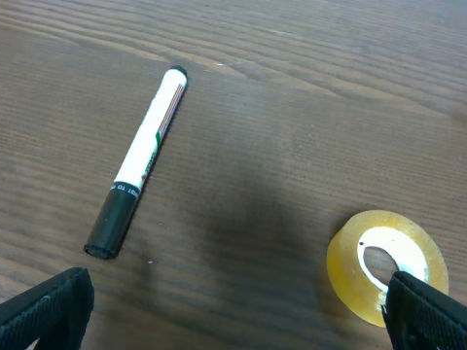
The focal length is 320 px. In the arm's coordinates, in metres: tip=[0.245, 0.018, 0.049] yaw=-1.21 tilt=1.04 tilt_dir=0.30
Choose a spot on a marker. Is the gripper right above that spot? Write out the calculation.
Marker: pixel (103, 244)
Spot straight below the gripper: (220, 322)
Gap right in the picture ≈ -0.059 m
Gap up in the picture ≈ 0.033 m
Picture right, in the arm's axes = (cos(yaw), sin(yaw)) = (cos(-1.21), sin(-1.21)) = (0.353, -0.936)
Picture up, in the arm's axes = (-sin(yaw), cos(yaw)) = (0.936, 0.353)
Move = gap right · picture right + gap up · picture up = -0.059 · (0.353, -0.936) + 0.033 · (0.936, 0.353) = (0.010, 0.067) m
Goal = tip + move = (0.245, 0.018) + (0.010, 0.067) = (0.255, 0.085) m
Length of the move = √(0.010² + 0.067²) = 0.068 m
Lined up (within 0.02 m)? 0.068 ≥ 0.02, so no
